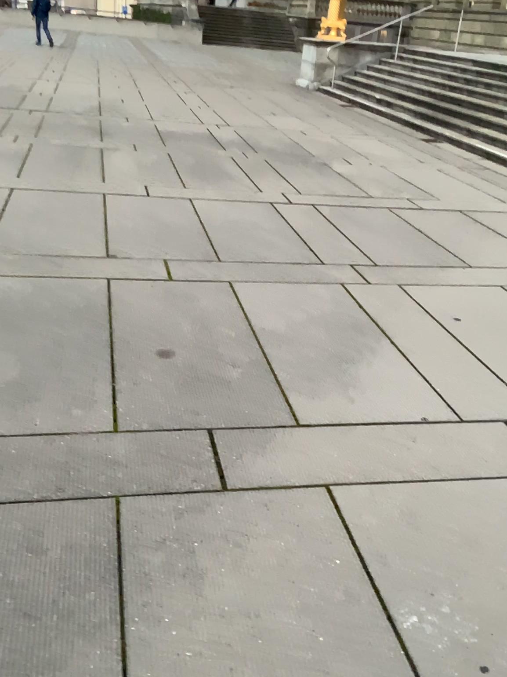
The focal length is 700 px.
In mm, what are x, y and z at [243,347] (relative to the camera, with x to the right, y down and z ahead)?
(-48, 46, 3478)

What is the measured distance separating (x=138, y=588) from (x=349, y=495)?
84 centimetres

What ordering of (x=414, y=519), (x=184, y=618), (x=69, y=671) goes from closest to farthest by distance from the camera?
(x=69, y=671) < (x=184, y=618) < (x=414, y=519)

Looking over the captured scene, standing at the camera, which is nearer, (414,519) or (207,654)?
(207,654)

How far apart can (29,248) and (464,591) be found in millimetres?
3408

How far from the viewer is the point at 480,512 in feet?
8.03

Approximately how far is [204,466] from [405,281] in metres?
2.53

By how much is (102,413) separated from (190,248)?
215 cm

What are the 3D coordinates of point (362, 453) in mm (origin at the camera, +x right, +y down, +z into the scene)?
(426, 448, 2730)

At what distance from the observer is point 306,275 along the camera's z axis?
14.9 ft

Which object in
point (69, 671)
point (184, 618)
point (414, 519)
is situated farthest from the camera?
point (414, 519)

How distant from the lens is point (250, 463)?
8.54 ft

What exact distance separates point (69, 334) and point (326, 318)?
1.41m

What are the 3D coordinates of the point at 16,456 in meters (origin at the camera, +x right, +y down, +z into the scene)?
(-0.84, 0.42, 2.49)

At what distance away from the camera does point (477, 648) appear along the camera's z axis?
1.90m

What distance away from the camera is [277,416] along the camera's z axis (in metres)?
2.92

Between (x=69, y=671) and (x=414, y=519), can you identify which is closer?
(x=69, y=671)

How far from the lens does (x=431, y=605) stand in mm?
2028

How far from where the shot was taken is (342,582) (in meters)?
2.08

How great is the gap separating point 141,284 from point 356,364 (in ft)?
4.63

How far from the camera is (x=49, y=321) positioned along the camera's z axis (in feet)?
11.6

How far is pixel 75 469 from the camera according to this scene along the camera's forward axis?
96.6 inches
